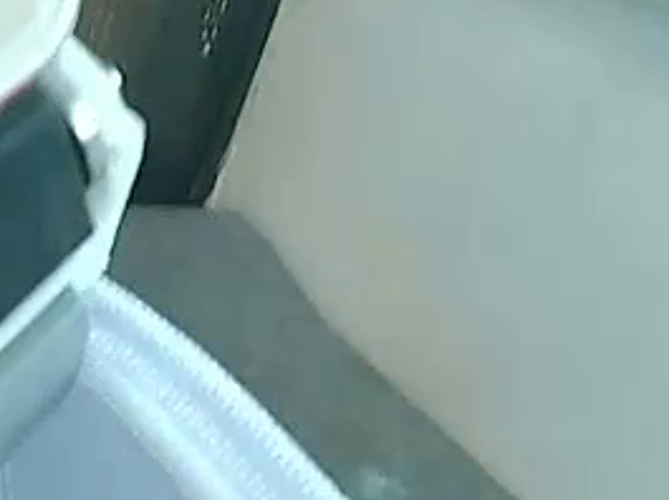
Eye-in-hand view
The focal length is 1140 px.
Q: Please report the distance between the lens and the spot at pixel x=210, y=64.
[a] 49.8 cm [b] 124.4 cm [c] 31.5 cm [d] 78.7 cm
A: d
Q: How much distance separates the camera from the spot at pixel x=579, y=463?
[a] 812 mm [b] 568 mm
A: b
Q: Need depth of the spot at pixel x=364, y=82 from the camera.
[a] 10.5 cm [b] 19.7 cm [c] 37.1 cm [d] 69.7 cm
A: d
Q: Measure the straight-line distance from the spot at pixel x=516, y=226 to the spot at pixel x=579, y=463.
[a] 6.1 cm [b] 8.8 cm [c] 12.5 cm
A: c
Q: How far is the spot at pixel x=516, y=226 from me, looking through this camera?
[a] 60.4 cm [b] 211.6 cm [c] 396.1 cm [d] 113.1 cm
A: a
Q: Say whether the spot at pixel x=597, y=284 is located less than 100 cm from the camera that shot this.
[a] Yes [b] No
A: a
